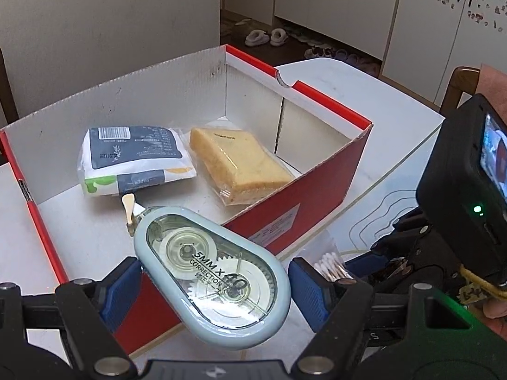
With the red cardboard box at column 311, row 191 as the goal, is the required motion of the tissue pack to the left or to the right in the image?

right

With the pale blue correction tape dispenser as the destination, does the red cardboard box at column 311, row 191 travel closer to the camera or farther from the camera?

closer

Vertical direction only, in the image: which way is the red cardboard box at column 311, row 191 from the pale blue correction tape dispenser, up or down?

up

In image coordinates, must the pale blue correction tape dispenser move up or down to reach the tissue pack?

up

